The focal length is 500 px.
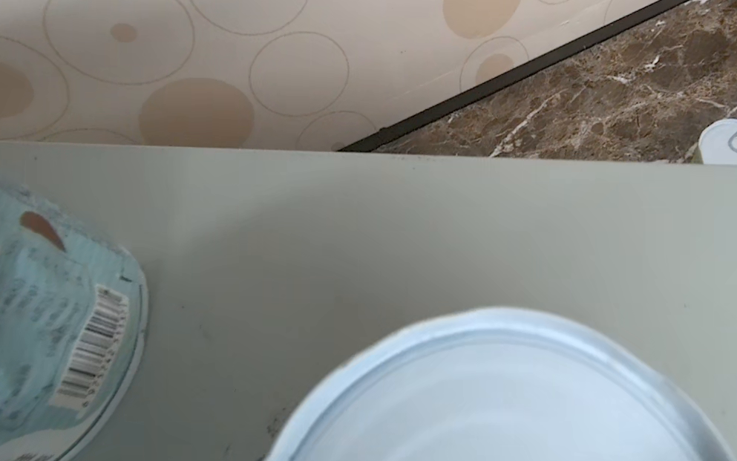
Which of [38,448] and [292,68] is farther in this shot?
[292,68]

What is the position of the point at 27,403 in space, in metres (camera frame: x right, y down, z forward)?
(-0.076, 0.037, 0.143)

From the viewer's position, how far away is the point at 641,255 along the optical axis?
0.437 ft

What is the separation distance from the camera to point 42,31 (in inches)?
18.37

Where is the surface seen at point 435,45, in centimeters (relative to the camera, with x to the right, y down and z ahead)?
(8.2, -20.7, 58.9)

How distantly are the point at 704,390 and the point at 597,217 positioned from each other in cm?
5.4

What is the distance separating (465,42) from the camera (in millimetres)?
595

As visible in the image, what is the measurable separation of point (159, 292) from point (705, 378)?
0.161 meters

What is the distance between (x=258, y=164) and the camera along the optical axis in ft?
0.613

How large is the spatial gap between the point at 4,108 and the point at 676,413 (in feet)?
1.883

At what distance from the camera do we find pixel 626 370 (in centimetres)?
6.8

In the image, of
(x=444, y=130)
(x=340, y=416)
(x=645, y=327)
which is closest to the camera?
(x=340, y=416)

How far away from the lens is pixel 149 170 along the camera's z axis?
0.199 m

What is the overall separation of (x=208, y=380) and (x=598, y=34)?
641 millimetres

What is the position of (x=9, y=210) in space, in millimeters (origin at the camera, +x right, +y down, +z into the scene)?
(-79, -5, 139)

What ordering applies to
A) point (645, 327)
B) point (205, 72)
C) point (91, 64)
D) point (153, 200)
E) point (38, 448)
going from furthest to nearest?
point (205, 72) > point (91, 64) > point (153, 200) > point (38, 448) > point (645, 327)

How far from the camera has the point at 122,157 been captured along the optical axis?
0.204 metres

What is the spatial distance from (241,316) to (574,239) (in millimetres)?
102

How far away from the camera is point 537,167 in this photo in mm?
155

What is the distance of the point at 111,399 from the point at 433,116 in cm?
52.1

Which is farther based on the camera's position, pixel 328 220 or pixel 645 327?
pixel 328 220

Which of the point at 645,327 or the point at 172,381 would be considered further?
the point at 172,381

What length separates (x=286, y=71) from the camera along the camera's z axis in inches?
22.07
